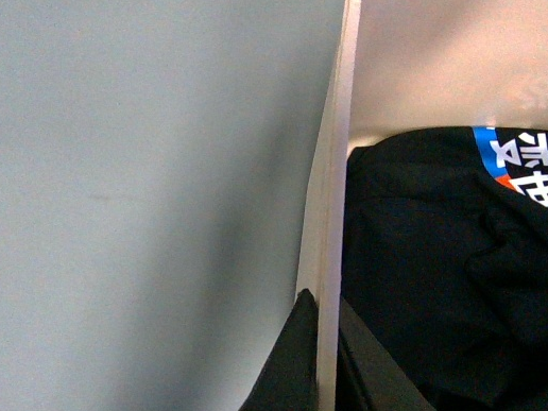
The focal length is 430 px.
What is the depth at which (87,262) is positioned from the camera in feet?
1.133

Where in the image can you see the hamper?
[433,38]

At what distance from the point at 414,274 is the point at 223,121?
0.689 ft

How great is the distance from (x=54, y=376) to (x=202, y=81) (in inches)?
10.89

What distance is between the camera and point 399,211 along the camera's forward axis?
11.25 inches

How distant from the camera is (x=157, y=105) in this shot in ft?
1.254

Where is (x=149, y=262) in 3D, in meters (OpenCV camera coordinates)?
(-0.104, 0.048, 0.350)

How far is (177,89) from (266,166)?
0.350 feet

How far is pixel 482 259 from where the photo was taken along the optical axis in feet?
0.901

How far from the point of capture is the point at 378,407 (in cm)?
6.3

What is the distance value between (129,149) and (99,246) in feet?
0.290

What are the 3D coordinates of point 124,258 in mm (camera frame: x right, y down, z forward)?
(-123, 44, 349)

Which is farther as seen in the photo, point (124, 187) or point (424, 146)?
point (124, 187)

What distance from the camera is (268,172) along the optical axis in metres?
0.371

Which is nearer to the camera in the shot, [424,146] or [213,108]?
[424,146]

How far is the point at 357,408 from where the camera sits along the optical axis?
0.067m

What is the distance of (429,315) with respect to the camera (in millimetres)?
273
